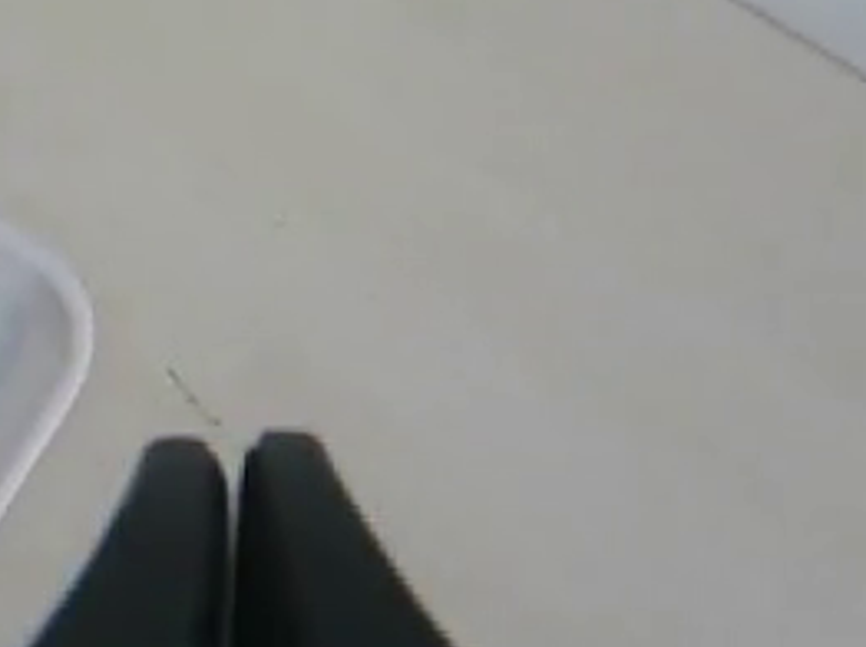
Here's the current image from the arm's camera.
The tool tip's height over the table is 31.7 cm.
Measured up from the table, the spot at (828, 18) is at 1.7 cm.
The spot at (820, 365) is 0.0 cm above the table.
